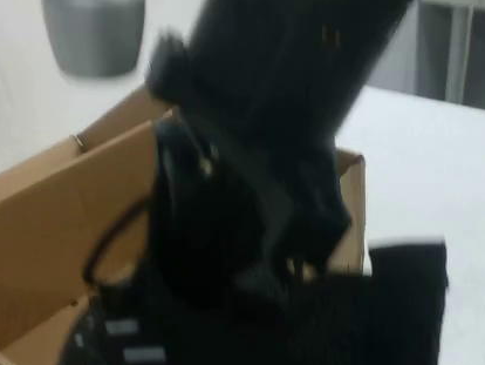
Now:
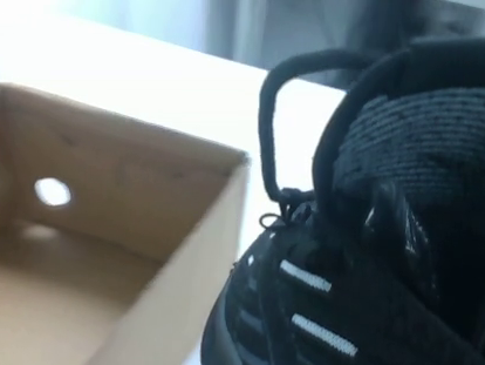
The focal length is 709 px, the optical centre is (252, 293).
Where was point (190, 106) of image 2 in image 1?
[363, 130]
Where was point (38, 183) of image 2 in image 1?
hidden
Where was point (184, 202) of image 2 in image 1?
hidden
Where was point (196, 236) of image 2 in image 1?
hidden
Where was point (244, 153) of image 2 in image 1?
[362, 154]
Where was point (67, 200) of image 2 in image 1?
hidden
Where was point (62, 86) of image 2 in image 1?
hidden
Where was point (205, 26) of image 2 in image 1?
[418, 68]
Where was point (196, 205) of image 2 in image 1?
hidden
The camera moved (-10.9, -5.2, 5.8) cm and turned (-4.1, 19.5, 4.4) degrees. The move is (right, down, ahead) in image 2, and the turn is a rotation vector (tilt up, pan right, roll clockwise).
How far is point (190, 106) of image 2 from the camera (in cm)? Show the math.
In image 1: (363, 130)
Lens distortion: small
With the camera's turn undone = (363, 130) rotated by (4.1, -19.5, -4.4) degrees = (104, 75)
Shift in x = 104 - 190 = -86 px
Pixels from centre = 104 - 252 = -148 px
Depth = (focal length * move right - pixels from centre * move ahead) / shift = (709 * (-10.9) - (-148) * 5.8) / (-86) = (-7728.1 - (-858.4)) / (-86) = -6869.7 / (-86) = 79.9 cm
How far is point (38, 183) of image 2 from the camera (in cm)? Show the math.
In image 1: hidden, so can't triangulate
Estimated depth: about 58.1 cm
